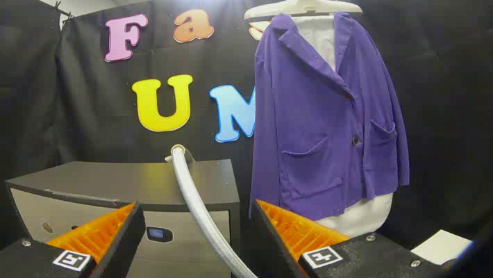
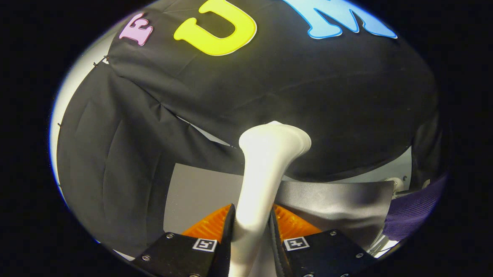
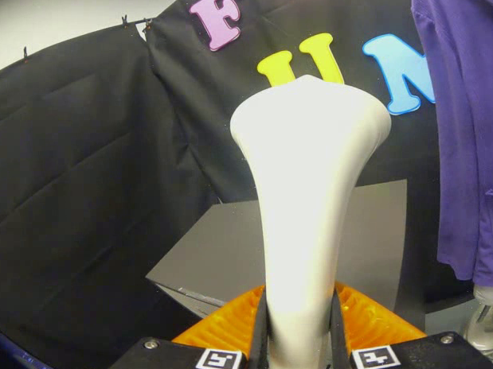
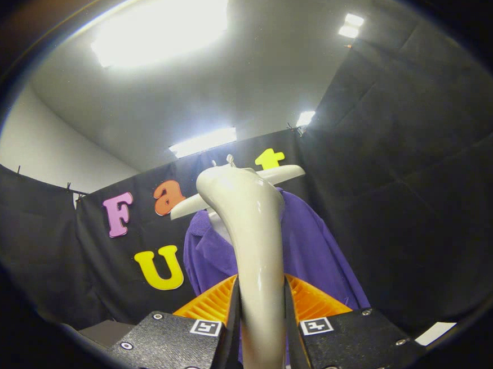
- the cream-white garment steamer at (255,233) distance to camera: 11.7 cm
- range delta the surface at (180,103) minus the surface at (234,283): 192.6 cm
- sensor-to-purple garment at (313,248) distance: 34.1 cm
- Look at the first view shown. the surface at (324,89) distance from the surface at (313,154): 17.9 cm
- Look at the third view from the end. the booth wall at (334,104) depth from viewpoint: 44.3 cm
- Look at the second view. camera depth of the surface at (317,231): 6.7 cm
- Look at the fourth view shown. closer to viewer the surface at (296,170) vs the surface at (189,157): The surface at (296,170)
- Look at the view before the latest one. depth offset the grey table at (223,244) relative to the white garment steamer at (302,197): 40.0 cm
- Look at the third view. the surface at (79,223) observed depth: 82.9 cm
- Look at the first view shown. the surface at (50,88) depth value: 83.8 cm
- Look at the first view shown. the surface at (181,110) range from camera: 106.2 cm
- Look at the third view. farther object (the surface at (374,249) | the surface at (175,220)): The surface at (175,220)
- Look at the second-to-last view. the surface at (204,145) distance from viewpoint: 115.0 cm
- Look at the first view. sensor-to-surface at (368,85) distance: 51.9 cm
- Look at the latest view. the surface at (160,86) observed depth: 162.5 cm
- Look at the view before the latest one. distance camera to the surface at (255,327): 9.6 cm
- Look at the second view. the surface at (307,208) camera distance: 12.6 cm
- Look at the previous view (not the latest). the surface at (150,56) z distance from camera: 107.4 cm
